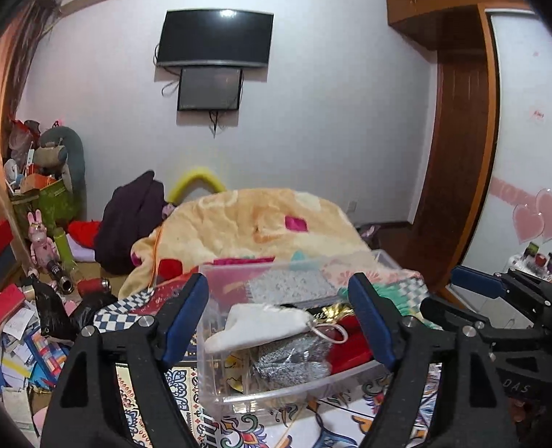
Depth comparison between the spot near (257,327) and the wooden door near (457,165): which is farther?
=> Looks like the wooden door.
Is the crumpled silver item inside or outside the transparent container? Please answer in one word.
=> Inside
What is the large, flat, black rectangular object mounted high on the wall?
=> A television or display screen
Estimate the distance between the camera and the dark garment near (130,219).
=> I'd say 658 mm.
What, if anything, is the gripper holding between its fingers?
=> Nothing; it does not appear to be holding anything
